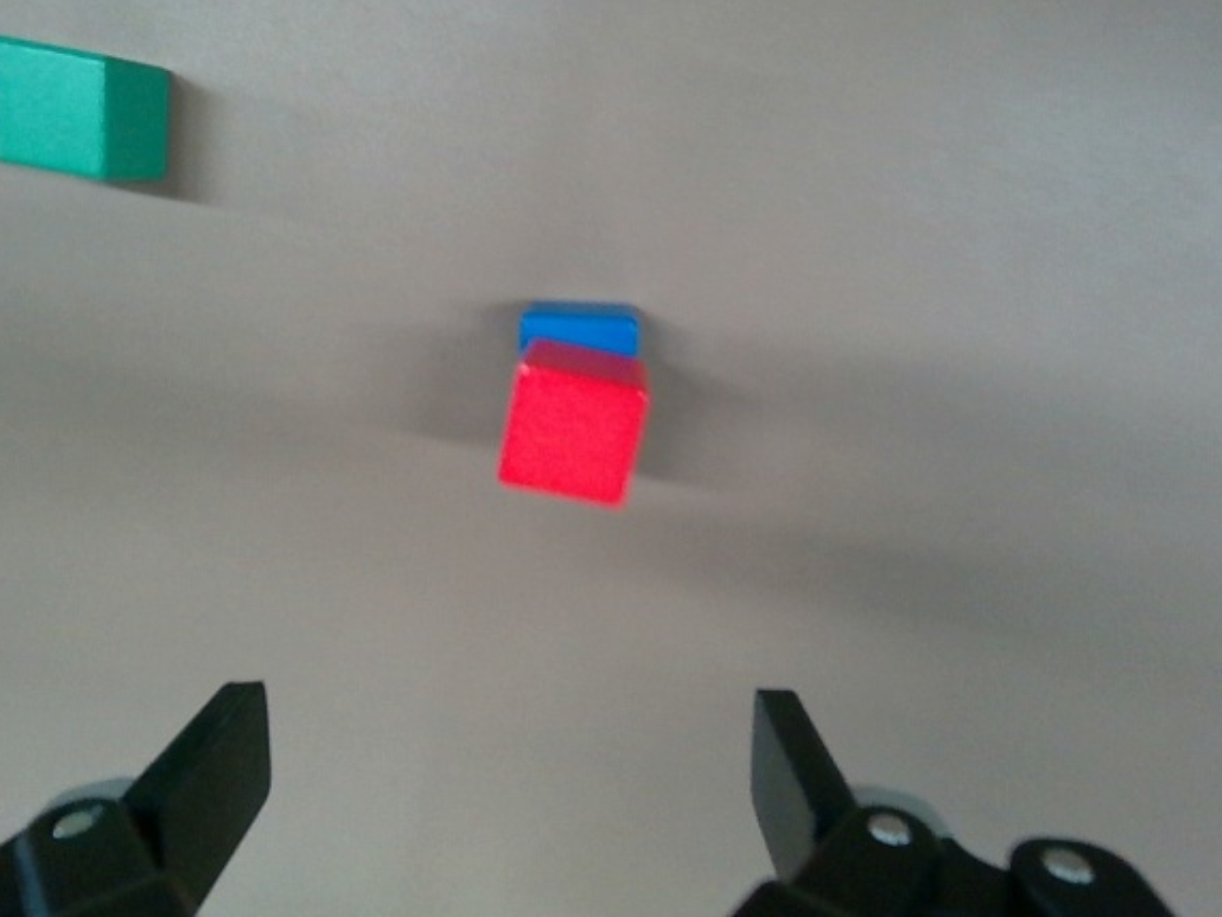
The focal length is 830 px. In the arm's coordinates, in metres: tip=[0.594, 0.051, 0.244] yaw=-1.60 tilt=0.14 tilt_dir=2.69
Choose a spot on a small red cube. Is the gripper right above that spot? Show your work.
Small red cube: at (580, 398)
Going straight down, the gripper lands at: (563, 472)
Gap right in the image ≈ 0.006 m
Gap up in the image ≈ 0.029 m
Image right, in the arm's axes = (cos(yaw), sin(yaw)) = (cos(-1.60), sin(-1.60)) = (-0.029, -1.000)
Image up, in the arm's axes = (-sin(yaw), cos(yaw)) = (1.000, -0.029)
Move = gap right × image right + gap up × image up = 0.006 × (-0.029, -1.000) + 0.029 × (1.000, -0.029) = (0.029, -0.007) m
New position = tip + move = (0.594, 0.051) + (0.029, -0.007) = (0.623, 0.044) m
Length of the move = √(0.029² + (-0.007)²) = 0.030 m
Lined up (within 0.02 m)? 0.030 ≥ 0.02, so no
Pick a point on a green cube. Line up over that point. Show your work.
Green cube: at (77, 114)
Going straight down, the gripper lands at: (563, 472)
Gap right in the image ≈ -0.197 m
Gap up in the image ≈ 0.134 m
Image right, in the arm's axes = (cos(yaw), sin(yaw)) = (cos(-1.60), sin(-1.60)) = (-0.029, -1.000)
Image up, in the arm's axes = (-sin(yaw), cos(yaw)) = (1.000, -0.029)
Move = gap right × image right + gap up × image up = -0.197 × (-0.029, -1.000) + 0.134 × (1.000, -0.029) = (0.140, 0.193) m
New position = tip + move = (0.594, 0.051) + (0.140, 0.193) = (0.734, 0.244) m
Length of the move = √(0.140² + 0.193²) = 0.238 m
Lined up before moving (within 0.02 m)? 0.238 ≥ 0.02, so no
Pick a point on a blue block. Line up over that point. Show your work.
Blue block: at (603, 328)
Going straight down, the gripper lands at: (563, 472)
Gap right in the image ≈ 0.015 m
Gap up in the image ≈ 0.046 m
Image right, in the arm's axes = (cos(yaw), sin(yaw)) = (cos(-1.60), sin(-1.60)) = (-0.029, -1.000)
Image up, in the arm's axes = (-sin(yaw), cos(yaw)) = (1.000, -0.029)
Move = gap right × image right + gap up × image up = 0.015 × (-0.029, -1.000) + 0.046 × (1.000, -0.029) = (0.046, -0.016) m
New position = tip + move = (0.594, 0.051) + (0.046, -0.016) = (0.640, 0.035) m
Length of the move = √(0.046² + (-0.016)²) = 0.049 m
Lined up before moving (within 0.02 m)? 0.049 ≥ 0.02, so no
